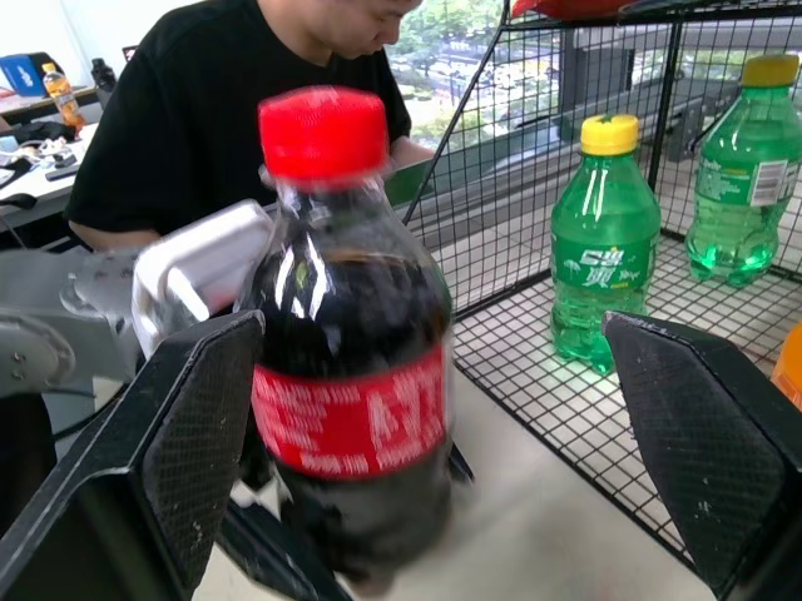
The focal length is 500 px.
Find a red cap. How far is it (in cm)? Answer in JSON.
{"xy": [323, 134], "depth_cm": 11.7}
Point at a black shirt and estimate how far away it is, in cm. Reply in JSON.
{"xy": [173, 155], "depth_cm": 66.0}
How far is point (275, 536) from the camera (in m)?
0.156
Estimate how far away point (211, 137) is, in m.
0.675
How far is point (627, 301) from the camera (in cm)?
30.8
